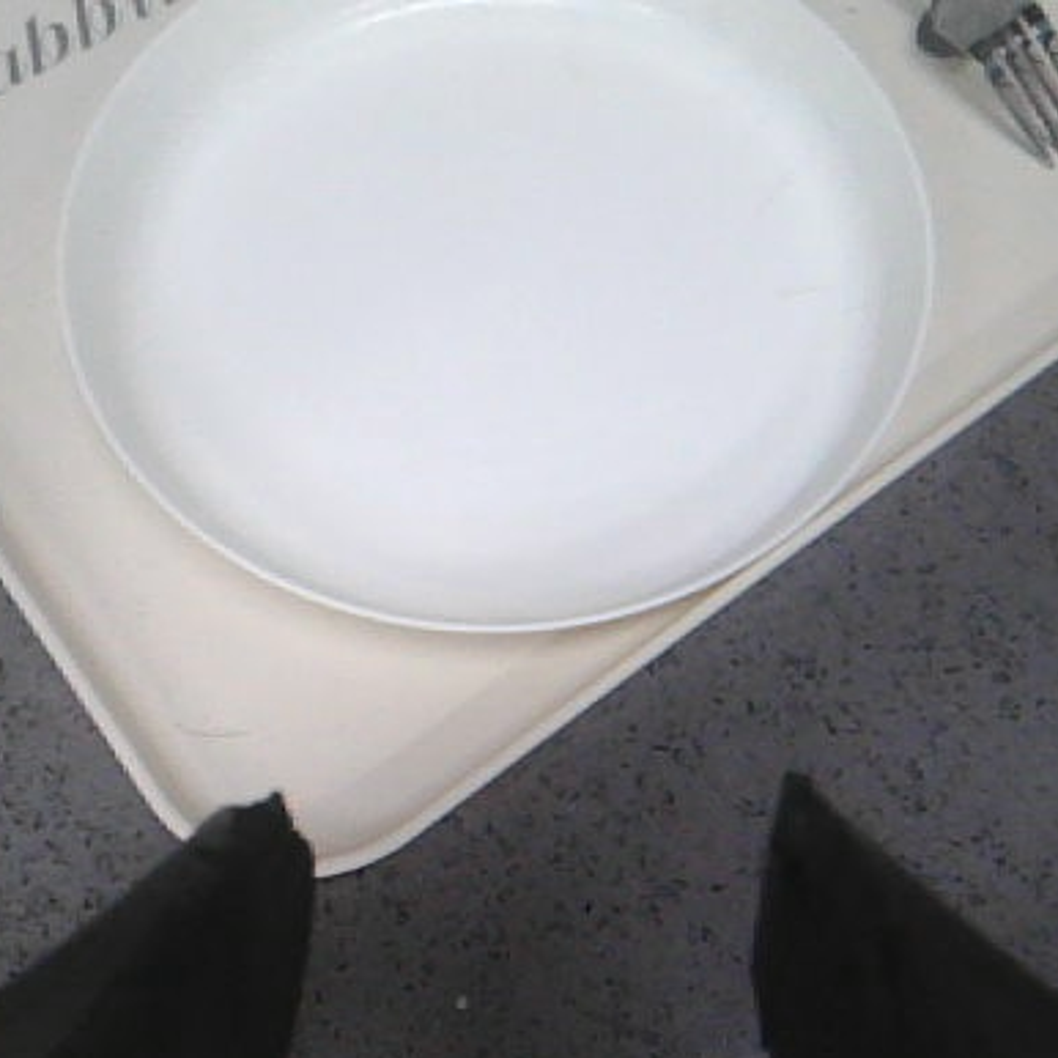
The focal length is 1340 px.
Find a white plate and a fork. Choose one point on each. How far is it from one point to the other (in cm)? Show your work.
White plate: pixel (491, 313), depth ≈ 30.5 cm
Fork: pixel (1053, 94), depth ≈ 32.1 cm
Difference in the image plane ≈ 14.4 cm
Depth difference = 32.1 - 30.5 = 1.6 cm
Straight-line distance = √(difference in the image plane² + depth difference²) = √(14.4² + 1.6²) = 14.5 cm
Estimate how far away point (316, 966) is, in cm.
25.3
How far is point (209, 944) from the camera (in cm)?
9.9
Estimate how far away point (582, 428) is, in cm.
29.4
